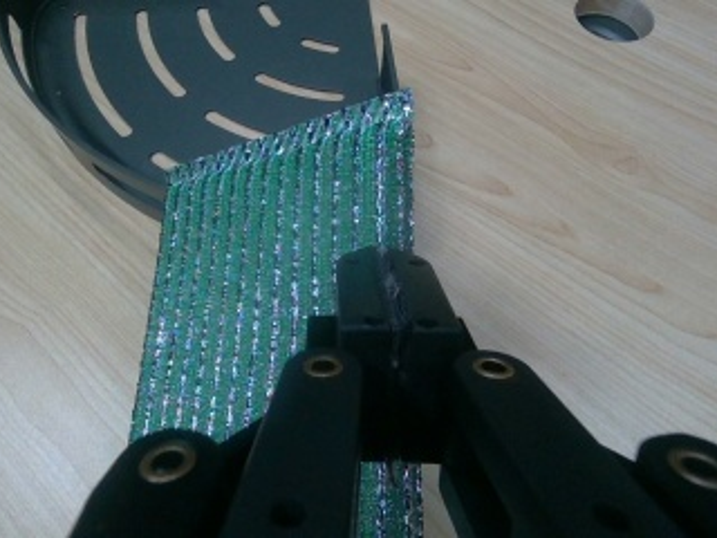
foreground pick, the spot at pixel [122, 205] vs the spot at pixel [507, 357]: The spot at pixel [507, 357]
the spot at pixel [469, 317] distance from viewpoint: 229 millimetres
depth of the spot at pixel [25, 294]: 225 millimetres
